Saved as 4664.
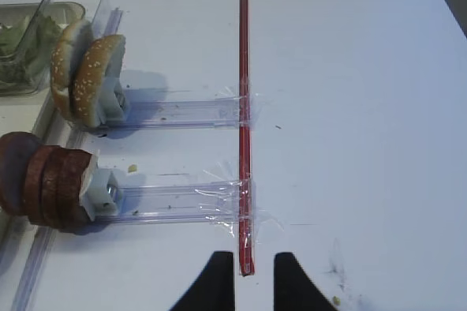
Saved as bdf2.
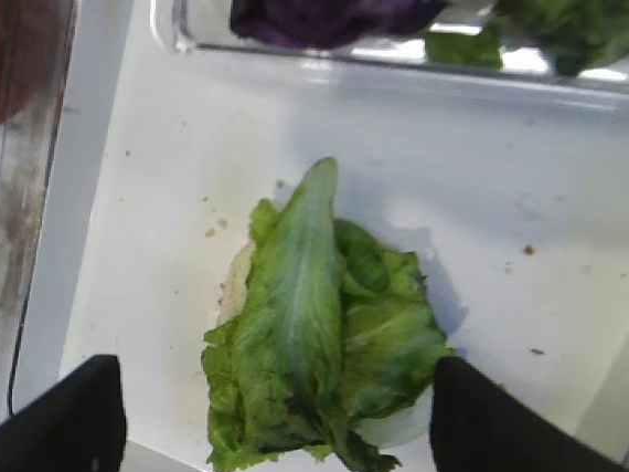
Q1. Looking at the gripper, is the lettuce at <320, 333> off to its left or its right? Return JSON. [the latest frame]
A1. {"value": "right"}

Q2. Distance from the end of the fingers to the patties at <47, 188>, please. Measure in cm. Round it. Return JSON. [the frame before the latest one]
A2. {"value_cm": 22}

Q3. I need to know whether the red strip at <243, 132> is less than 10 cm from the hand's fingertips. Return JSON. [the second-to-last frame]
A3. {"value": false}

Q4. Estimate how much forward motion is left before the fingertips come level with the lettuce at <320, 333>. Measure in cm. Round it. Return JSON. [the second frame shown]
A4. {"value_cm": 7}

